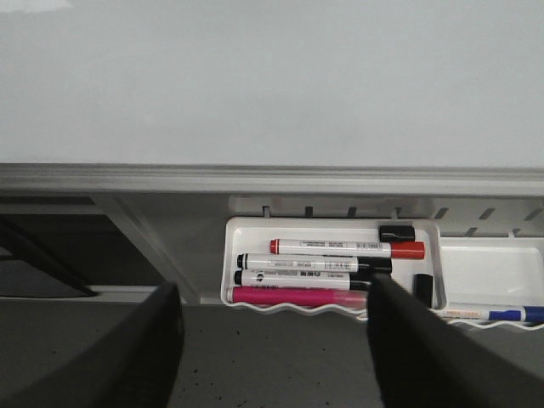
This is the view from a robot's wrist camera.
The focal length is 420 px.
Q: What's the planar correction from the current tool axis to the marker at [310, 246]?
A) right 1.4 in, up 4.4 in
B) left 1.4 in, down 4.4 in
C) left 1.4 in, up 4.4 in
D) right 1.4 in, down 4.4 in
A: D
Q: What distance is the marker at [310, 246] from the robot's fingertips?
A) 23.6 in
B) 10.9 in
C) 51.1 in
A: B
